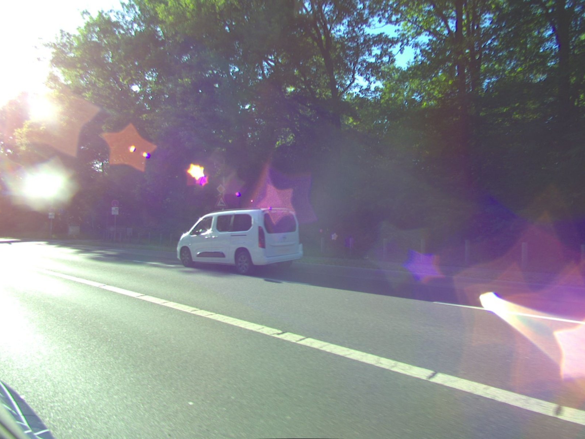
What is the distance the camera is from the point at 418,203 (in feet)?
52.1

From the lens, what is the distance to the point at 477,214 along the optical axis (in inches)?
579

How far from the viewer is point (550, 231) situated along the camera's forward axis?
13.3m

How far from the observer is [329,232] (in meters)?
9.83

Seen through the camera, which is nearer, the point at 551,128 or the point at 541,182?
the point at 551,128

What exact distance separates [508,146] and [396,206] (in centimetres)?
550

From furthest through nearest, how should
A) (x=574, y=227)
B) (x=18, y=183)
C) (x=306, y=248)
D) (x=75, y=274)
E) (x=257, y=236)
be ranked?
(x=18, y=183) > (x=574, y=227) > (x=75, y=274) > (x=257, y=236) > (x=306, y=248)

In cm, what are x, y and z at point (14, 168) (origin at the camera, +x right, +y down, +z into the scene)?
(-3969, -701, 5311)

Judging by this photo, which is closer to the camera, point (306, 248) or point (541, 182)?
point (306, 248)

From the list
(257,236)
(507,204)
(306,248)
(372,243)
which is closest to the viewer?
(306,248)

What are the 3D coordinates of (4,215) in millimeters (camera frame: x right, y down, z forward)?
(-46490, -611, 60178)

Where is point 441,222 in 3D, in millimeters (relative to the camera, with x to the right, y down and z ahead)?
(6157, 116, 14889)

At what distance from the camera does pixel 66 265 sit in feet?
46.5

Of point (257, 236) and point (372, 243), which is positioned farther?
point (372, 243)

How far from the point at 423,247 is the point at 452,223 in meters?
1.63

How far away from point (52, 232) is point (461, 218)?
171ft

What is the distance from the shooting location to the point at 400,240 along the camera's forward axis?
53.9 feet

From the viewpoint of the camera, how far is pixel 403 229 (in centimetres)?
1687

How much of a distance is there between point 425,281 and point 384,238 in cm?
854

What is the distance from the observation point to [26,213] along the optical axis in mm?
59312

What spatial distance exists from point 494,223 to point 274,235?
9.37 metres

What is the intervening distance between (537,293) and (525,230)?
768cm

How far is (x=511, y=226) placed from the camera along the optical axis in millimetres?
13214
